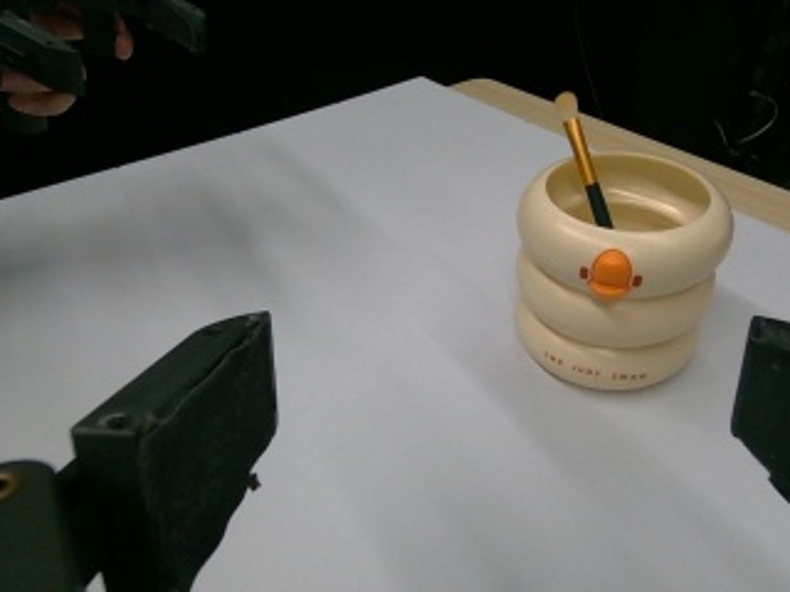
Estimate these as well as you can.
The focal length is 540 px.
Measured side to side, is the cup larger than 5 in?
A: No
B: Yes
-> A
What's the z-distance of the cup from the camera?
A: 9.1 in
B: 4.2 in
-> A
